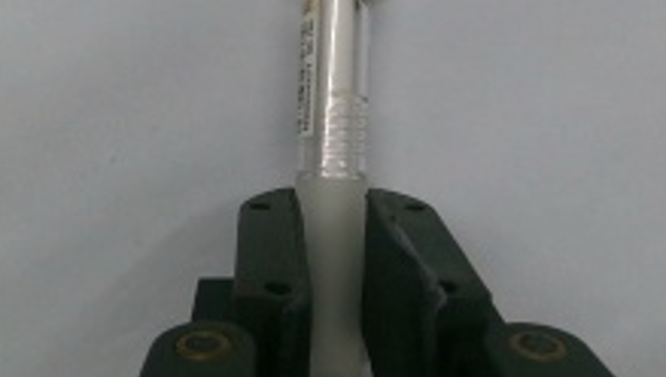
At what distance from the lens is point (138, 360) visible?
112 mm

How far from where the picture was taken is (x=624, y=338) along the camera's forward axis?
0.363ft

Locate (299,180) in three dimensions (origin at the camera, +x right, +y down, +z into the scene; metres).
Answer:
(-0.005, -0.001, 0.096)

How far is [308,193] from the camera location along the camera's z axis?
0.311 feet

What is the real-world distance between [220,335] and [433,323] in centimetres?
2.5

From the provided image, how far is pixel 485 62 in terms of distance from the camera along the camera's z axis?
0.119 meters

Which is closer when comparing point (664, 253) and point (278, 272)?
point (278, 272)

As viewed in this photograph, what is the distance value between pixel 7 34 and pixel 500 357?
4.13 inches

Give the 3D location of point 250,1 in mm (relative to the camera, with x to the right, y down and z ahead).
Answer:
(-15, -34, 122)

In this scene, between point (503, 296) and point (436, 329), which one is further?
point (503, 296)

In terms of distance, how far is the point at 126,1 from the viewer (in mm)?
123

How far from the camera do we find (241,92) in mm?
119

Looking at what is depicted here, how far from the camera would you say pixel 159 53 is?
121mm

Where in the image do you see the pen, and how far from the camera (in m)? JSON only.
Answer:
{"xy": [333, 180], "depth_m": 0.094}

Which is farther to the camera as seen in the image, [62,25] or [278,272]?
[62,25]

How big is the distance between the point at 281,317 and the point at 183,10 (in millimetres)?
69

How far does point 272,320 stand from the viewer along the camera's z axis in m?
0.078
